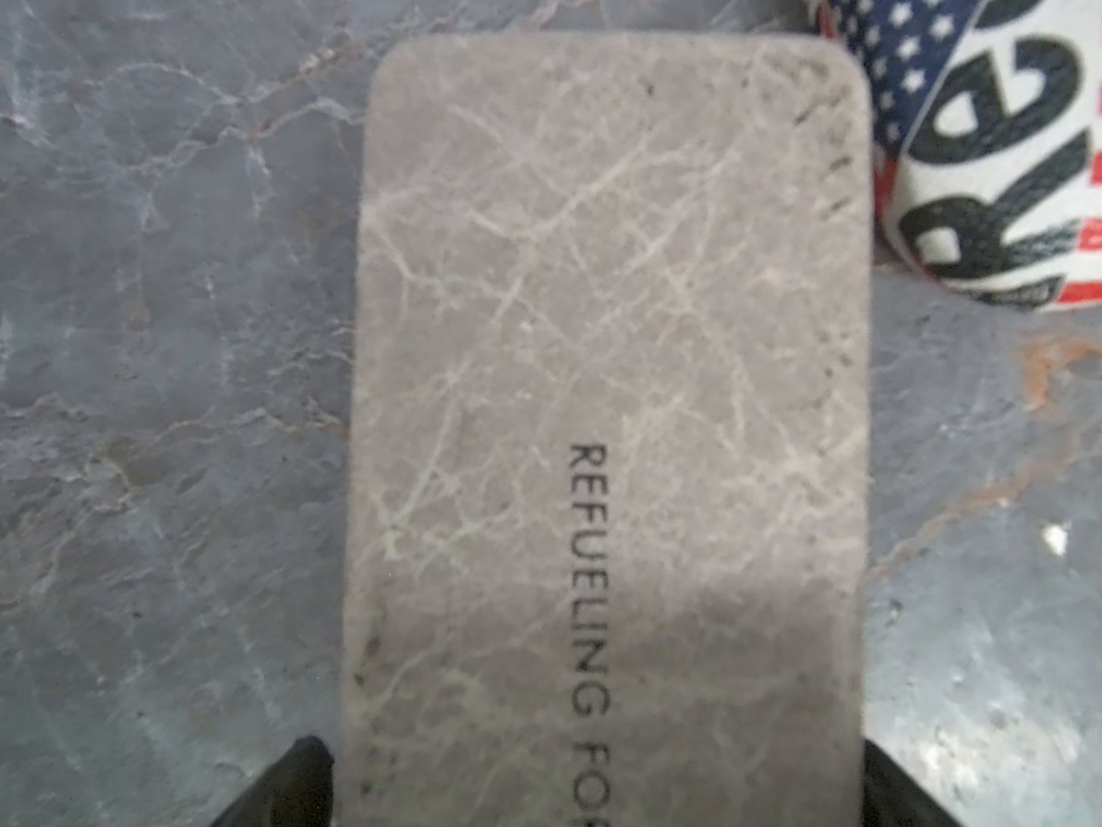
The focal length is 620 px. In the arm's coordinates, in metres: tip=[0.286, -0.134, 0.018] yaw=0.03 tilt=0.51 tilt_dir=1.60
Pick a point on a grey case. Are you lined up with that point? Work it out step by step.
Grey case: pixel (608, 424)
Going straight down, the gripper lands at: (587, 759)
Offset right in the image ≈ 0.002 m
Offset up in the image ≈ 0.048 m
Image right, in the arm's axes = (cos(yaw), sin(yaw)) = (cos(0.03), sin(0.03)) = (1.000, 0.030)
Image up, in the arm's axes = (-sin(yaw), cos(yaw)) = (-0.030, 1.000)
Move = offset right × image right + offset up × image up = 0.002 × (1.000, 0.030) + 0.048 × (-0.030, 1.000) = (0.001, 0.048) m
New position = tip + move = (0.286, -0.134) + (0.001, 0.048) = (0.287, -0.086) m
Length of the move = √(0.001² + 0.048²) = 0.048 m
Lined up (within 0.02 m)? 0.048 ≥ 0.02, so no
